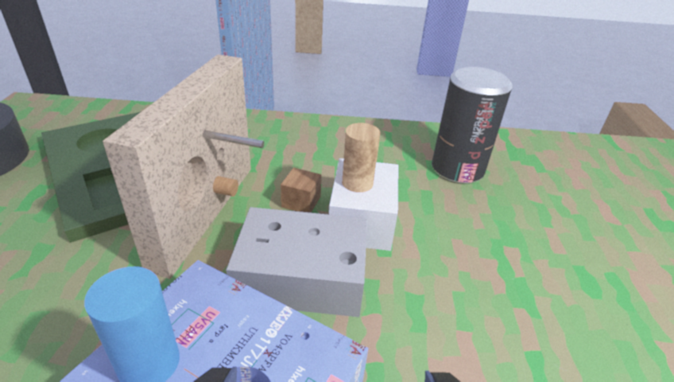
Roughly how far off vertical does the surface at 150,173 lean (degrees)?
0 deg

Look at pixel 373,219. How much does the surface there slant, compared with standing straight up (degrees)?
0 deg

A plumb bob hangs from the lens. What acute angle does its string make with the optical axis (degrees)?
52 deg

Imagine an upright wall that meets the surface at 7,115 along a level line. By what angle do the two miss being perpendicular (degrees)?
0 deg

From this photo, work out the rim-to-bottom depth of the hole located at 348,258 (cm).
1 centimetre

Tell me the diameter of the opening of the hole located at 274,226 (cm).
1 centimetre

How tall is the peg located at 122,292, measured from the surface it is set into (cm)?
7 centimetres

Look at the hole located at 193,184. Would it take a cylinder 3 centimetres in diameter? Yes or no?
yes

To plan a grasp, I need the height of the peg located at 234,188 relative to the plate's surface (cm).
2 centimetres

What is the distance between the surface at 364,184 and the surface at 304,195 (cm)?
7 centimetres

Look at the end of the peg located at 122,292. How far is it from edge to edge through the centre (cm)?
4 centimetres

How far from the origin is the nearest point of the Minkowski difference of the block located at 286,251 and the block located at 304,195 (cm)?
4 centimetres

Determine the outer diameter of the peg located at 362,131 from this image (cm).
3 centimetres

